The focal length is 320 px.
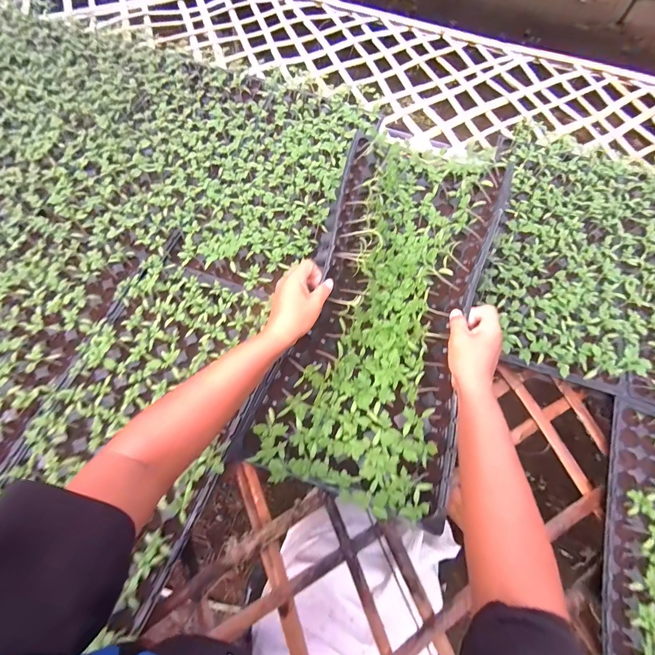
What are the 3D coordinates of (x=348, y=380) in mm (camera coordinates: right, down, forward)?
(28, 72, 439)

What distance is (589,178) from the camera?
2.310 feet

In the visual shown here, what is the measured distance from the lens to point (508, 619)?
249 mm

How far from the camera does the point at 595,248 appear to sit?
638 mm

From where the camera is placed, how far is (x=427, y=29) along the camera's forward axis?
1135 millimetres

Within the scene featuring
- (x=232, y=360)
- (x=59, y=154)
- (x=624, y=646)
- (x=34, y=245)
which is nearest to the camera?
(x=232, y=360)

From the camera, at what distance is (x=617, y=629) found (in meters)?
0.450

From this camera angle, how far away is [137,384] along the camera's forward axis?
0.503 meters

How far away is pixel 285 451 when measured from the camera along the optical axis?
1.313 feet

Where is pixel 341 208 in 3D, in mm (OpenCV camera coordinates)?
(22, -184, 501)

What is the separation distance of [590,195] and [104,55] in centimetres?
116.9

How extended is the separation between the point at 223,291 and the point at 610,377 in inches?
27.71

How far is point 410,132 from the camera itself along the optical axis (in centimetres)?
89.4

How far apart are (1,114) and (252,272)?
671mm

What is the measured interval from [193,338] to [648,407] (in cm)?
79.7

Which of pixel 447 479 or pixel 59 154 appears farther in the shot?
pixel 59 154

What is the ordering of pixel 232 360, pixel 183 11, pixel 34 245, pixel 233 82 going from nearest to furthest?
pixel 232 360 < pixel 34 245 < pixel 233 82 < pixel 183 11

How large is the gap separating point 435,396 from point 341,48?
1172 millimetres

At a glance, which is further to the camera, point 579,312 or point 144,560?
point 579,312

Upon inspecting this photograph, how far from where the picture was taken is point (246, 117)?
2.466 ft

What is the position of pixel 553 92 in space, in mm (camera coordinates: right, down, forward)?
(704, -730, 1006)

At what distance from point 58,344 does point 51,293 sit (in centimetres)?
9.1

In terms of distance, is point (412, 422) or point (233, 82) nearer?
point (412, 422)
